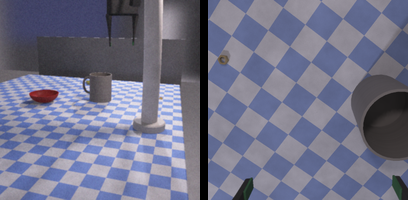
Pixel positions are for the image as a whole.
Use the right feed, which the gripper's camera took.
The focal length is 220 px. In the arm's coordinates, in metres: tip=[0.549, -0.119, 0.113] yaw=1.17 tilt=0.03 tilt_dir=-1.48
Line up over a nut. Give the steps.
Nut: at (220, 59)
Going straight down, the gripper lands at: (325, 100)
Offset right in the image ≈ -0.155 m
Offset up in the image ≈ 0.065 m
Image right, in the arm's axes = (cos(yaw), sin(yaw)) = (cos(1.17), sin(1.17)) = (0.390, 0.921)
Image up, in the arm's axes = (-sin(yaw), cos(yaw)) = (-0.921, 0.390)
Move = offset right × image right + offset up × image up = -0.155 × (0.390, 0.921) + 0.065 × (-0.921, 0.390) = (-0.120, -0.117) m
Goal = tip + move = (0.549, -0.119) + (-0.120, -0.117) = (0.429, -0.236) m
Length of the move = √((-0.120)² + (-0.117)²) = 0.168 m
Already lined up (within 0.02 m)? 0.168 ≥ 0.02, so no
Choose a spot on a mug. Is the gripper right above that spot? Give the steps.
Mug: at (393, 118)
Going straight down, the gripper lands at: (325, 100)
Offset right in the image ≈ 0.106 m
Offset up in the image ≈ -0.030 m
Image right, in the arm's axes = (cos(yaw), sin(yaw)) = (cos(1.17), sin(1.17)) = (0.390, 0.921)
Image up, in the arm's axes = (-sin(yaw), cos(yaw)) = (-0.921, 0.390)
Move = offset right × image right + offset up × image up = 0.106 × (0.390, 0.921) + (-0.030) × (-0.921, 0.390) = (0.069, 0.086) m
Goal = tip + move = (0.549, -0.119) + (0.069, 0.086) = (0.618, -0.033) m
Length of the move = √(0.069² + 0.086²) = 0.110 m
Lined up (within 0.02 m)? 0.110 ≥ 0.02, so no
